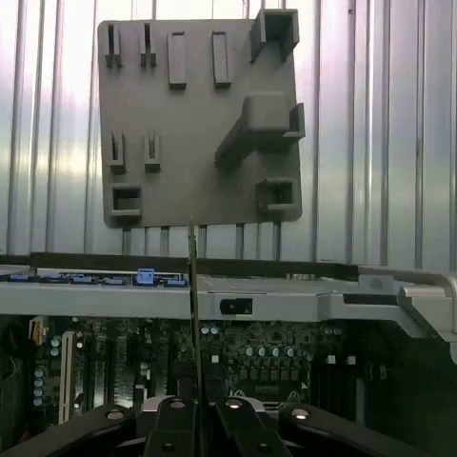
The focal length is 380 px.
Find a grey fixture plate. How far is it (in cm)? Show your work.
Position in the image: (173, 95)
Endpoints: (198, 20), (205, 224)
Size in the image = sqrt((205 - 198)^2 + (224 - 20)^2) = 204 px
Real size ≈ 21.5 cm
Distance from the camera = focal length * real size / size in the image = 380 * 21.5 / 204 = 40.0 cm
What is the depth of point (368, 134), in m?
0.41
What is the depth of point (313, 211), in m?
0.40
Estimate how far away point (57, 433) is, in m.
0.10
